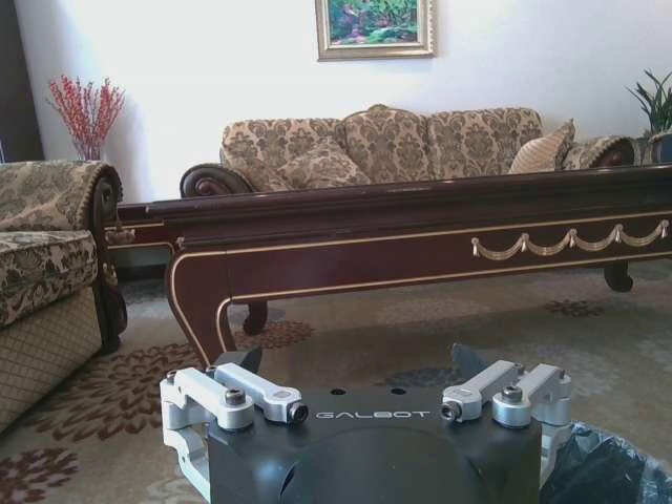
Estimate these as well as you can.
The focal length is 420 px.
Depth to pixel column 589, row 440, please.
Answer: ~39 cm.
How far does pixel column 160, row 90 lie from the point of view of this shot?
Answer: ~265 cm.
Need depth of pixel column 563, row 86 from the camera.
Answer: ~296 cm.
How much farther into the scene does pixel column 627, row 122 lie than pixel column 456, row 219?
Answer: ~222 cm.
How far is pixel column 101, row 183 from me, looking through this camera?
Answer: ~140 cm.
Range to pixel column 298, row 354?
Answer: ~132 cm.
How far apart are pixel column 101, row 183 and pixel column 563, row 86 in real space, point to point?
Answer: ~305 cm.
